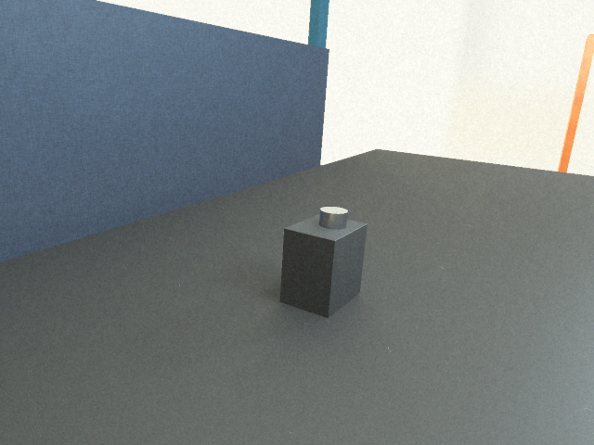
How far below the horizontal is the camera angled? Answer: approx. 17°
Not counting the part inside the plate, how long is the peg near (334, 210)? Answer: approx. 0.015 meters
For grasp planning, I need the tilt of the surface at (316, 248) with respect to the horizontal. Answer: approx. 90°
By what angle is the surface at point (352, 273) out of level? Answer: approx. 90°
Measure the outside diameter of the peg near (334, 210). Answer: approx. 0.025 meters
